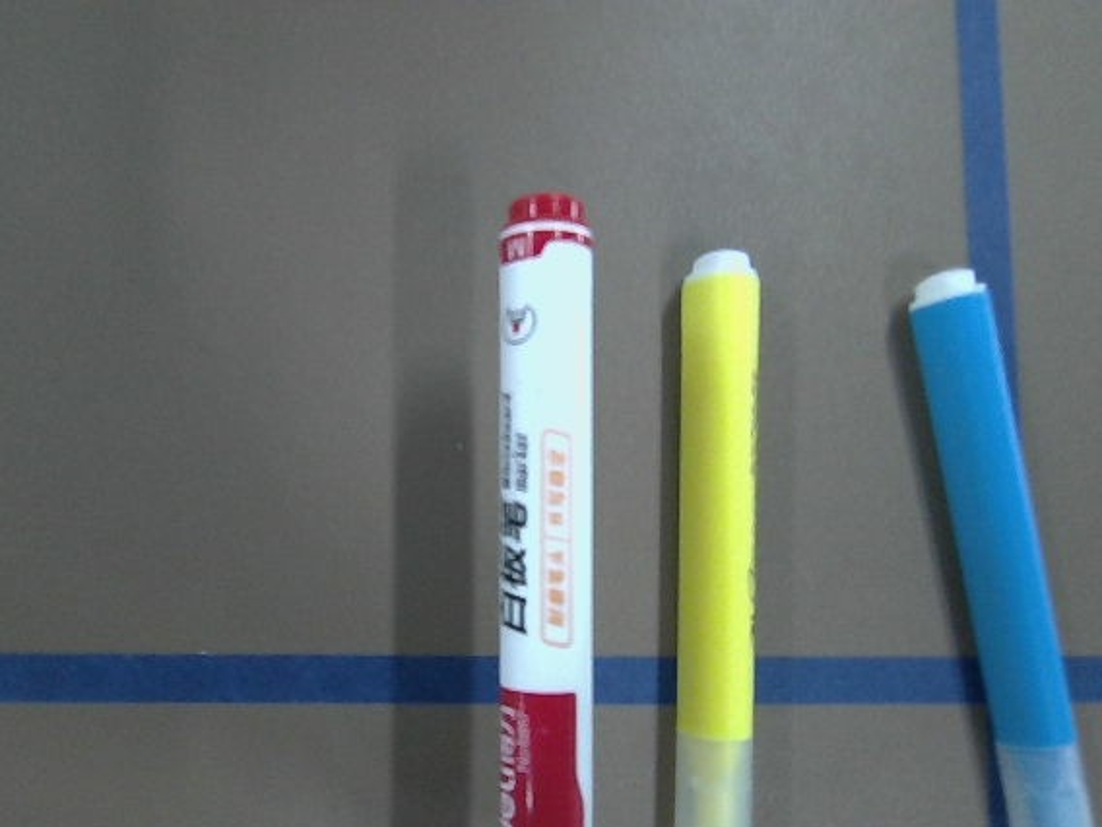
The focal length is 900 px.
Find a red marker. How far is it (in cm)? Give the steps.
Position in the image: (548, 241)
Edges: (501, 562), (590, 562)
Size in the image = 590 - 501 = 89 px
Real size ~ 1.3 cm
Distance = focal length * real size / size in the image = 900 * 1.3 / 89 = 13.1 cm
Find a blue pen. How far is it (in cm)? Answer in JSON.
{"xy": [953, 319], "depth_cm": 18.3}
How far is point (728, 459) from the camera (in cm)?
17.9
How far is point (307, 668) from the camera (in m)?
0.18
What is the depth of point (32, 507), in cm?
18.4
